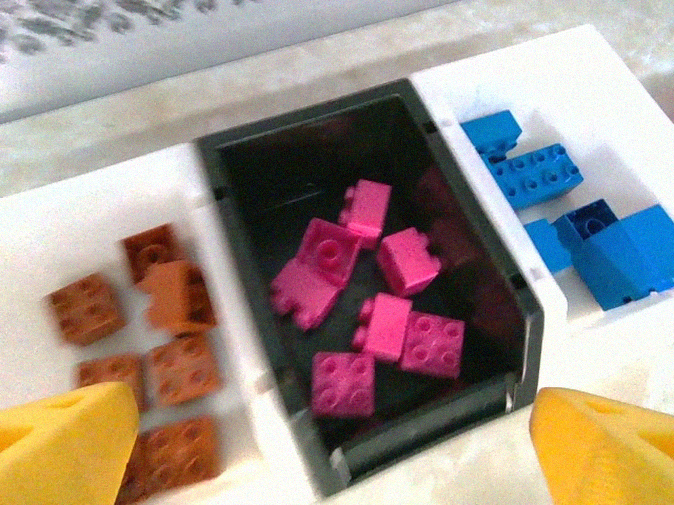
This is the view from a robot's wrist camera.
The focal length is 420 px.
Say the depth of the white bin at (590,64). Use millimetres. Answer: 242 millimeters
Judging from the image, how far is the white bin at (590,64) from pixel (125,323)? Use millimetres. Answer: 314 millimeters
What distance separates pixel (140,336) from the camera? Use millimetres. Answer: 245 millimeters
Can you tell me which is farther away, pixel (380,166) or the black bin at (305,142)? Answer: Pixel (380,166)
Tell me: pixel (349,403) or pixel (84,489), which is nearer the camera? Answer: Pixel (84,489)
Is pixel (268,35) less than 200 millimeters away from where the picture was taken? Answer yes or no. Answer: No
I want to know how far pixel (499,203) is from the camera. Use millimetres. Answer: 199 millimeters
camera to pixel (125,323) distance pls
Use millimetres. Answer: 244 millimeters
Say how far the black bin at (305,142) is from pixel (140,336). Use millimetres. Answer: 149 millimeters
